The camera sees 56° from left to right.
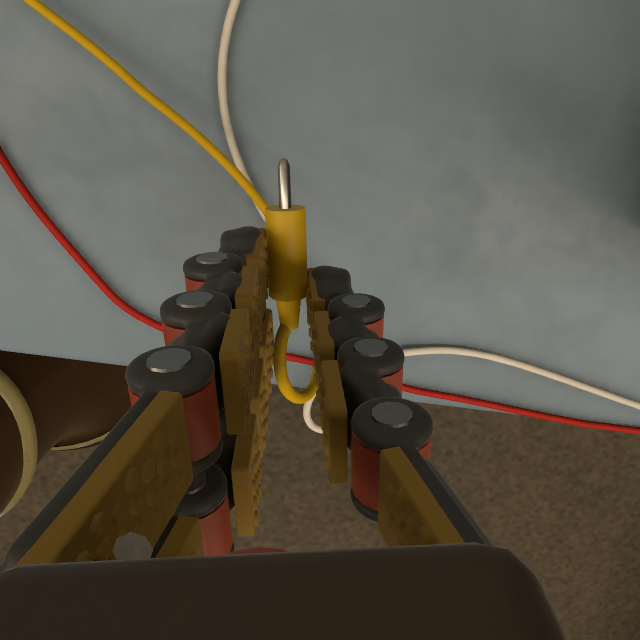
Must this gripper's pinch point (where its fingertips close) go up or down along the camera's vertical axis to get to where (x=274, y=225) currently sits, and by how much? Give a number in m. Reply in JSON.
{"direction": "up", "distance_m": 0.027}

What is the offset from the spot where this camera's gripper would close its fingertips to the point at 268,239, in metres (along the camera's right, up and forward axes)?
(-0.006, 0.024, 0.004)

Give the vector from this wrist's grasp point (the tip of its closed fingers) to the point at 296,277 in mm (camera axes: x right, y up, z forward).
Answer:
(2, 13, 6)

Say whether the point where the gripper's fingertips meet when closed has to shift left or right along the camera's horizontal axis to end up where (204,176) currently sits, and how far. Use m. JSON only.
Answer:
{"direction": "left", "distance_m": 0.046}

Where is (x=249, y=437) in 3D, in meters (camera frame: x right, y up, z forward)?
(-0.015, -0.025, 0.126)

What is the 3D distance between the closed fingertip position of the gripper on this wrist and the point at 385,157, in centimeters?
14.6

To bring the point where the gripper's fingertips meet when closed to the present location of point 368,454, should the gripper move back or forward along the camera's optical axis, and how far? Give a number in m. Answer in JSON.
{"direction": "back", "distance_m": 0.064}

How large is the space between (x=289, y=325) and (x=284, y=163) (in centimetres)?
4.8

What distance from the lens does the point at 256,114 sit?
275 millimetres

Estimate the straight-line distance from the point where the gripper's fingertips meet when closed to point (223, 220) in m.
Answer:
0.14

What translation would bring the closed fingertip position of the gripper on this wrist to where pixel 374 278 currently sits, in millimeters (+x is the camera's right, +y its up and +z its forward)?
(37, 22, 138)

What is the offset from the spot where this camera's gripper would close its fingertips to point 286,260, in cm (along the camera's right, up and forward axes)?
(-0.1, 1.7, 0.3)

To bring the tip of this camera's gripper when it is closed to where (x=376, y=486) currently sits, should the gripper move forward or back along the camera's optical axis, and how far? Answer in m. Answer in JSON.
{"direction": "back", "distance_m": 0.062}

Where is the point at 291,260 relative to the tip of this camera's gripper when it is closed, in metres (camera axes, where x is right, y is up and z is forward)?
(0.001, 0.017, 0.004)

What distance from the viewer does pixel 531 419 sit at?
4.391 feet

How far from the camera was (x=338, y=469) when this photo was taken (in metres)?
0.12

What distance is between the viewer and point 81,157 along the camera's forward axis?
11.01 inches

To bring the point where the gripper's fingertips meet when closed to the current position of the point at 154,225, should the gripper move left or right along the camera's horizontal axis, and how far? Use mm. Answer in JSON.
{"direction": "left", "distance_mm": 73}
